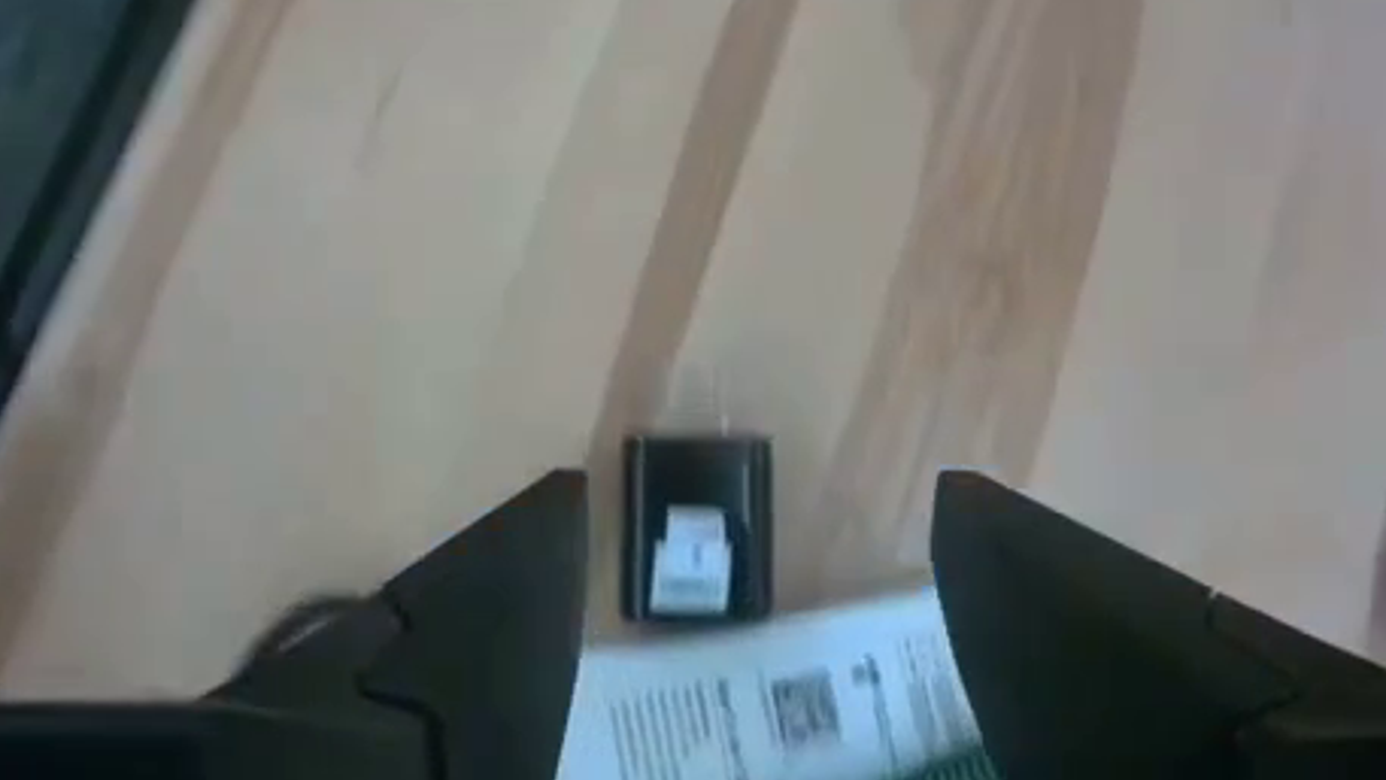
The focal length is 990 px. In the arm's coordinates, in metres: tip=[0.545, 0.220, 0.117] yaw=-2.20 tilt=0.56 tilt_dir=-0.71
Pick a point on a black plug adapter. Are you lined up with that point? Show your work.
Black plug adapter: pixel (693, 532)
Spot straight below the gripper: (700, 519)
Error right in the picture ~ -0.002 m
Error up in the picture ~ -0.003 m
Picture right, in the arm's axes = (cos(yaw), sin(yaw)) = (cos(-2.20), sin(-2.20)) = (-0.589, -0.808)
Picture up, in the arm's axes = (-sin(yaw), cos(yaw)) = (0.808, -0.589)
Move = error right * picture right + error up * picture up = -0.002 * (-0.589, -0.808) + (-0.003) * (0.808, -0.589) = (-0.001, 0.003) m
New position = tip + move = (0.545, 0.220) + (-0.001, 0.003) = (0.544, 0.223) m
Distance to move = sqrt((-0.001)**2 + 0.003**2) = 0.003 m
Lined up (within 0.02 m)? 0.003 < 0.02, so yes
